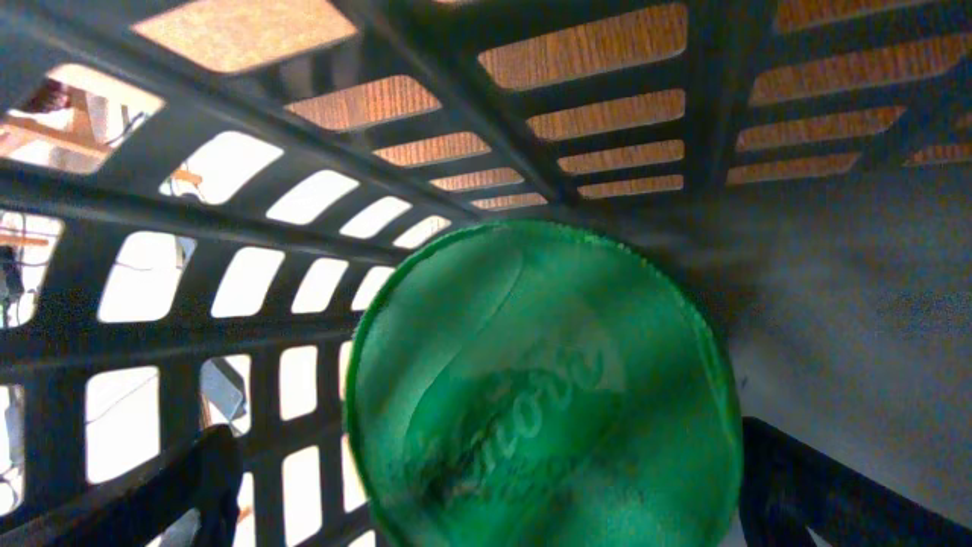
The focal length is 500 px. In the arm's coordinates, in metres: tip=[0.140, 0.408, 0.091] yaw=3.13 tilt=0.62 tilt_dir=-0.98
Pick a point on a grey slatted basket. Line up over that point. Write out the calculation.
Grey slatted basket: pixel (851, 304)
Spot straight below the gripper: (483, 448)
Offset right in the picture ≈ 0.079 m
Offset up in the picture ≈ 0.028 m
Picture right, in the arm's axes = (cos(yaw), sin(yaw)) = (cos(3.13), sin(3.13)) = (-1.000, 0.012)
Picture up, in the arm's axes = (-sin(yaw), cos(yaw)) = (-0.012, -1.000)
Move = offset right × picture right + offset up × picture up = 0.079 × (-1.000, 0.012) + 0.028 × (-0.012, -1.000) = (-0.079, -0.027) m
New position = tip + move = (0.140, 0.408) + (-0.079, -0.027) = (0.061, 0.381) m
Distance to move = √((-0.079)² + (-0.027)²) = 0.083 m
Lined up already (within 0.02 m)? 0.083 ≥ 0.02, so no
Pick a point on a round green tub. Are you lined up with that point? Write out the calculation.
Round green tub: pixel (539, 380)
Spot straight below the gripper: (483, 448)
Offset right in the picture ≈ 0.016 m
Offset up in the picture ≈ 0.016 m
Picture right, in the arm's axes = (cos(yaw), sin(yaw)) = (cos(3.13), sin(3.13)) = (-1.000, 0.012)
Picture up, in the arm's axes = (-sin(yaw), cos(yaw)) = (-0.012, -1.000)
Move = offset right × picture right + offset up × picture up = 0.016 × (-1.000, 0.012) + 0.016 × (-0.012, -1.000) = (-0.016, -0.016) m
New position = tip + move = (0.140, 0.408) + (-0.016, -0.016) = (0.124, 0.392) m
Distance to move = √((-0.016)² + (-0.016)²) = 0.023 m
Lined up (within 0.02 m)? 0.023 ≥ 0.02, so no
